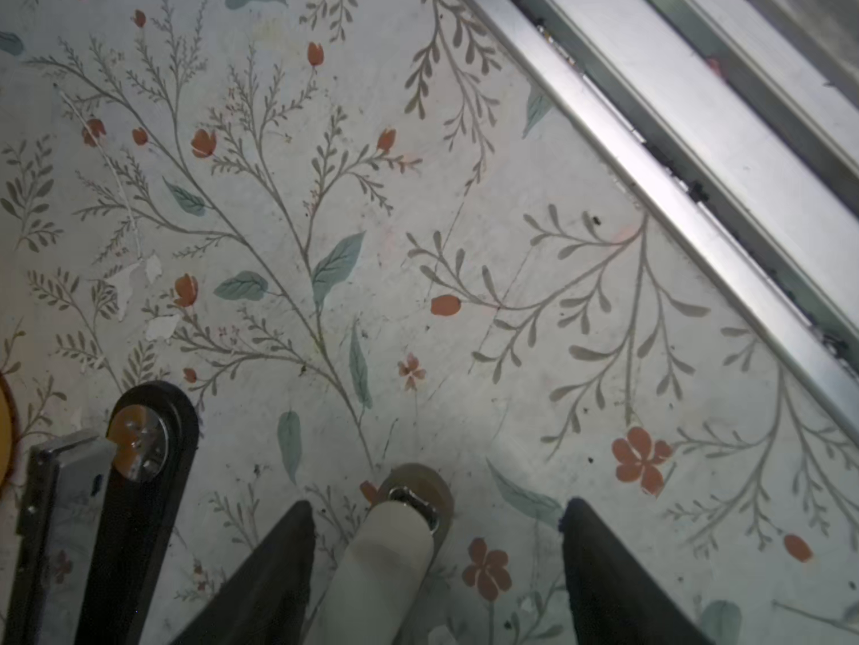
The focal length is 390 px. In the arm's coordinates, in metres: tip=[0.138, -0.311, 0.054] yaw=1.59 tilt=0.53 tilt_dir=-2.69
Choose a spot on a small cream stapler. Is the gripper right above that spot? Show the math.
Small cream stapler: pixel (386, 558)
Spot straight below the gripper: (463, 455)
Offset right in the picture ≈ -0.015 m
Offset up in the picture ≈ -0.014 m
Picture right, in the arm's axes = (cos(yaw), sin(yaw)) = (cos(1.59), sin(1.59)) = (-0.019, 1.000)
Picture up, in the arm's axes = (-sin(yaw), cos(yaw)) = (-1.000, -0.019)
Move = offset right · picture right + offset up · picture up = -0.015 · (-0.019, 1.000) + (-0.014) · (-1.000, -0.019) = (0.014, -0.015) m
Target = tip + move = (0.138, -0.311) + (0.014, -0.015) = (0.152, -0.326) m
Length of the move = √(0.014² + (-0.015)²) = 0.021 m
Lined up (within 0.02 m)? 0.021 ≥ 0.02, so no
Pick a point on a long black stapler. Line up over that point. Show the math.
Long black stapler: pixel (142, 494)
Spot straight below the gripper: (463, 455)
Offset right in the picture ≈ -0.128 m
Offset up in the picture ≈ -0.020 m
Picture right, in the arm's axes = (cos(yaw), sin(yaw)) = (cos(1.59), sin(1.59)) = (-0.019, 1.000)
Picture up, in the arm's axes = (-sin(yaw), cos(yaw)) = (-1.000, -0.019)
Move = offset right · picture right + offset up · picture up = -0.128 · (-0.019, 1.000) + (-0.020) · (-1.000, -0.019) = (0.022, -0.128) m
Target = tip + move = (0.138, -0.311) + (0.022, -0.128) = (0.160, -0.439) m
Length of the move = √(0.022² + (-0.128)²) = 0.130 m
Lined up to begin with (within 0.02 m)? 0.130 ≥ 0.02, so no
